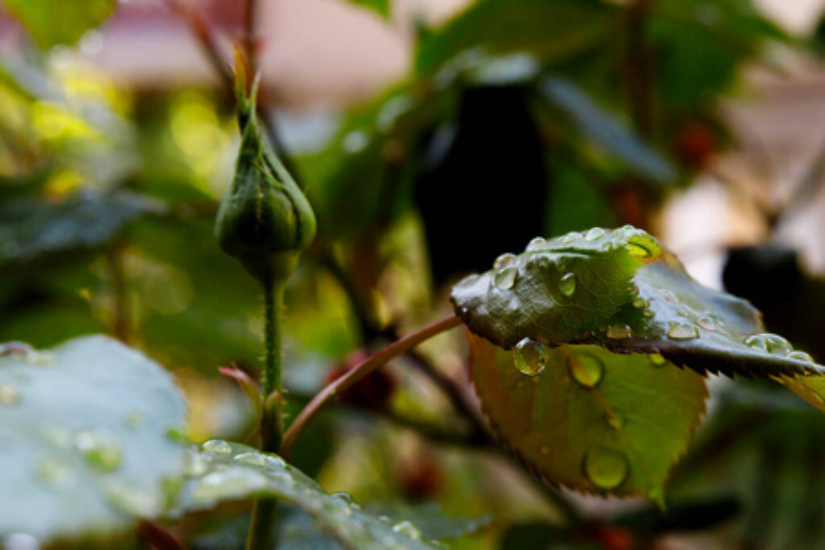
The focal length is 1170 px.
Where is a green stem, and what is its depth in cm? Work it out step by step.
Location: (360, 374)
Edge pixels: (281, 446), (455, 316)
Span in pixels = √((455 - 281)² + (446 - 316)²) = 217 px
True span ≈ 2.4 cm
Distance = focal length × true span / span in pixels = 1170 × 2.4 / 217 = 12.9 cm
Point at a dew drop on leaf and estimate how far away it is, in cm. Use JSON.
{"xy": [605, 468], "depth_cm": 13.9}
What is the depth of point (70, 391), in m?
0.096
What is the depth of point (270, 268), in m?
0.130
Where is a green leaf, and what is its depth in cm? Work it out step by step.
Location: (591, 415)
Edge pixels: (475, 389), (690, 437)
Span in pixels = √((690 - 475)² + (437 - 389)²) = 220 px
True span ≈ 2.6 cm
Distance = focal length × true span / span in pixels = 1170 × 2.6 / 220 = 13.8 cm
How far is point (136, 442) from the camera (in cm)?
9.3
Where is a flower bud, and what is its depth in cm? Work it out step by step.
Location: (263, 202)
Edge pixels: (239, 59), (274, 281)
Span in pixels = √((274 - 239)² + (281 - 59)²) = 225 px
True span ≈ 2.4 cm
Distance = focal length × true span / span in pixels = 1170 × 2.4 / 225 = 12.5 cm
